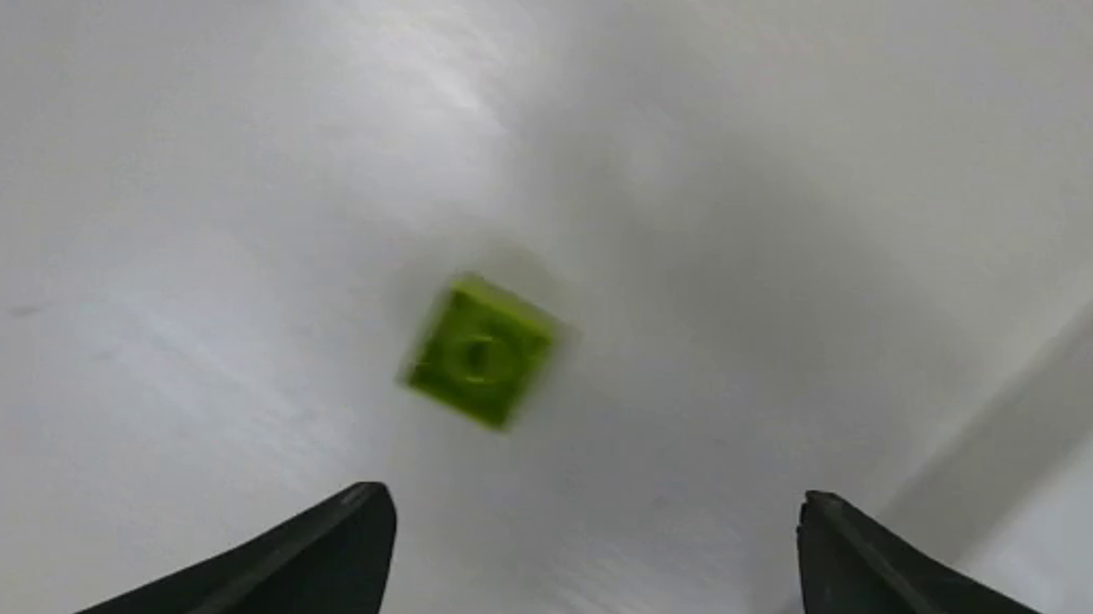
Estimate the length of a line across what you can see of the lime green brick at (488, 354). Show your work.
Real span ≈ 3.1 cm
Endpoints: (430, 325), (537, 378)
Apparent span = √((537 - 430)² + (378 - 325)²) = 119 px
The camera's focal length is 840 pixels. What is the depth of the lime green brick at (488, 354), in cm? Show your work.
Distance from the camera = focal length × real span / apparent span = 840 × 3.1 / 119 = 21.9 cm
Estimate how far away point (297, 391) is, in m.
0.241
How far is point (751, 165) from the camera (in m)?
0.229
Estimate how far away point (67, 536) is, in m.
0.250
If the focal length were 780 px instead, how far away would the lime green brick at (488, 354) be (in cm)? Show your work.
Distance from the camera = focal length × real span / apparent span = 780 × 3.1 / 119 = 20.3 cm
